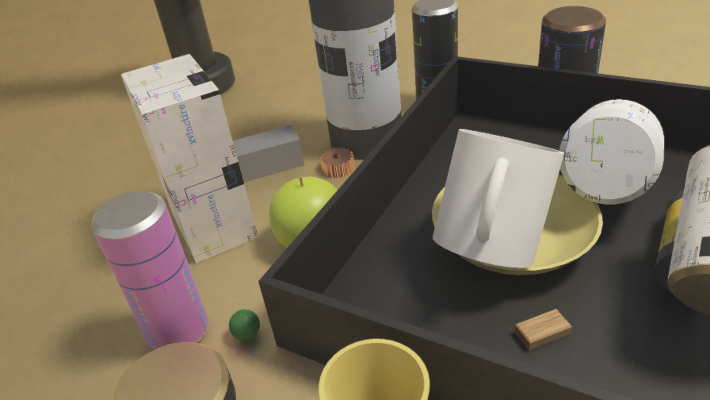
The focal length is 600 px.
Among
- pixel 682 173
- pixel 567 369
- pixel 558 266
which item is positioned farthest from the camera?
pixel 682 173

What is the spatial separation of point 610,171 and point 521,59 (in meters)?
0.387

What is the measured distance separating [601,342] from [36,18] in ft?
4.050

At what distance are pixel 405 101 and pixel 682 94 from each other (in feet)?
1.060

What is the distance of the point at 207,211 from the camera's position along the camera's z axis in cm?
55.8

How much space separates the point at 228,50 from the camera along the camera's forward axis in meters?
0.991

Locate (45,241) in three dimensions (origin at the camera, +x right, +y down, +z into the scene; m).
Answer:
(-0.327, 0.044, 0.635)

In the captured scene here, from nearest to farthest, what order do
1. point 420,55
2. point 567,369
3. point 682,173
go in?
point 567,369 → point 682,173 → point 420,55

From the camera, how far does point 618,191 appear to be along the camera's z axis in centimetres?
50.8

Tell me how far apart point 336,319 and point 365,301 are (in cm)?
9.4

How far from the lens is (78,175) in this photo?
0.732 metres

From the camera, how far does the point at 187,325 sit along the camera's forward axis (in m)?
0.483

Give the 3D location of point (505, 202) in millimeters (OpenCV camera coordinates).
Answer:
(113, 2, 451)

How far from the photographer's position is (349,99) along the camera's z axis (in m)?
0.648

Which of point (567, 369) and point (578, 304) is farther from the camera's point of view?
point (578, 304)

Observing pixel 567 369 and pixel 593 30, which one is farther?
pixel 593 30

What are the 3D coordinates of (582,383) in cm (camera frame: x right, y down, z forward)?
(13.3, 10.7, 35.0)

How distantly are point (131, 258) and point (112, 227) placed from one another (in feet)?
0.085

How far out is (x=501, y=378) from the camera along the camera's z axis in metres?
0.374

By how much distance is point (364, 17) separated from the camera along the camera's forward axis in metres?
0.593

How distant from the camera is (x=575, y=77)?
2.129ft

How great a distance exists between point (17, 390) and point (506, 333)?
39.4 cm
